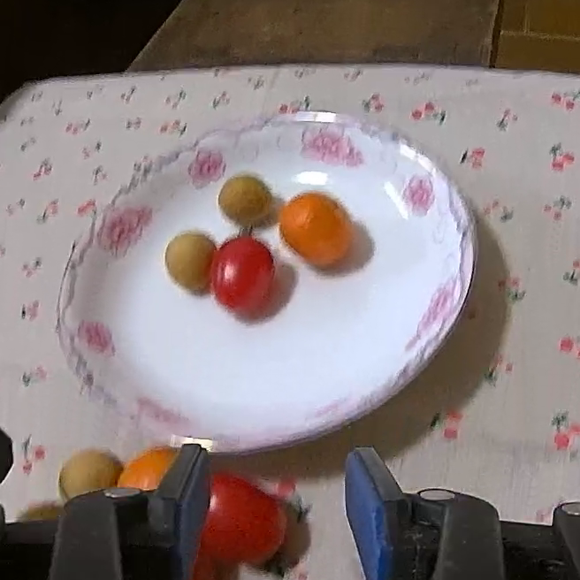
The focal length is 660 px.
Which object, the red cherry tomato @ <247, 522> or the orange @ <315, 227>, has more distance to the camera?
the orange
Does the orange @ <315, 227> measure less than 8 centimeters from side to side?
yes
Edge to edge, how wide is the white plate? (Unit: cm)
approximately 18.4 centimeters
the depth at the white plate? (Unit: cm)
approximately 28.5 centimeters
